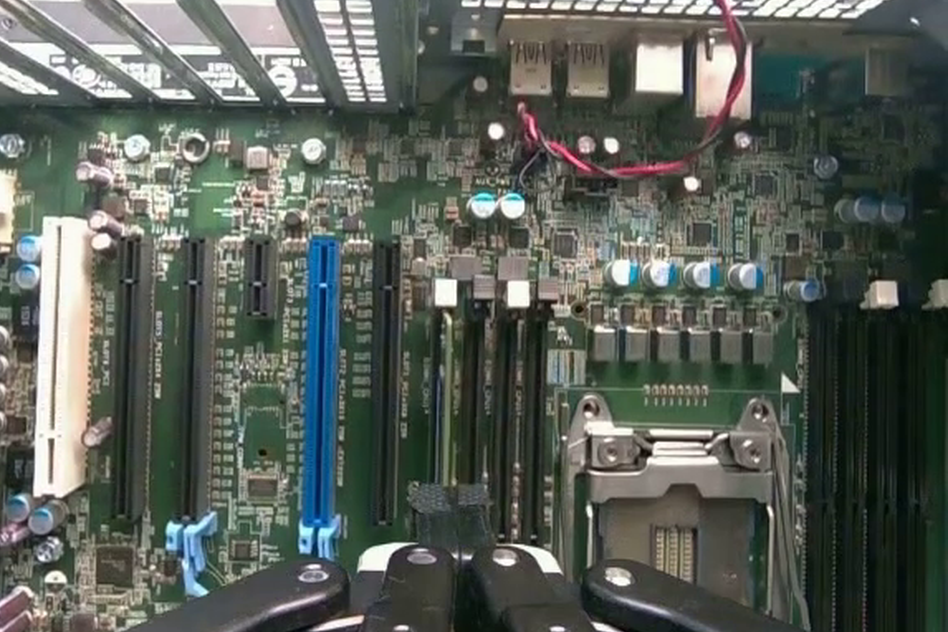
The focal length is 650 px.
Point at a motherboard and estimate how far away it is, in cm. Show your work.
Pixel: (349, 320)
Edge pixels: (11, 364), (809, 336)
Span in the image = sqrt((809 - 11)^2 + (364 - 336)^2) = 798 px
True span ≈ 26.4 cm
Depth = focal length * true span / span in the image = 650 * 26.4 / 798 = 21.5 cm
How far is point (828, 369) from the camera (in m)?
0.212
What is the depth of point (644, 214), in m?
0.216
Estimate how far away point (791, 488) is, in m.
0.213
